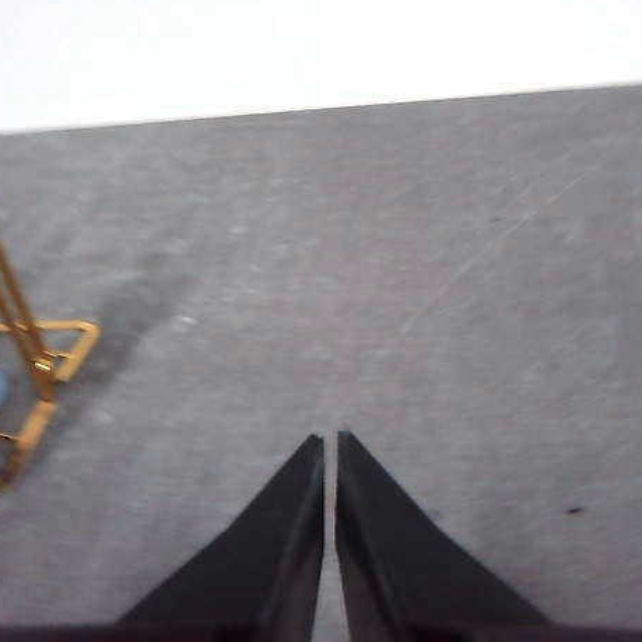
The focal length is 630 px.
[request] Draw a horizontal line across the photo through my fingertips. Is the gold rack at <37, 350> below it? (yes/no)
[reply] No
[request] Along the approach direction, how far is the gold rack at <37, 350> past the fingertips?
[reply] 184 mm
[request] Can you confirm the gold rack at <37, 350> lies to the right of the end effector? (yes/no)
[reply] No
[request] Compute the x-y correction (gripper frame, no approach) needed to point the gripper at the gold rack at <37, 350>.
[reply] 146 mm left / 64 mm down
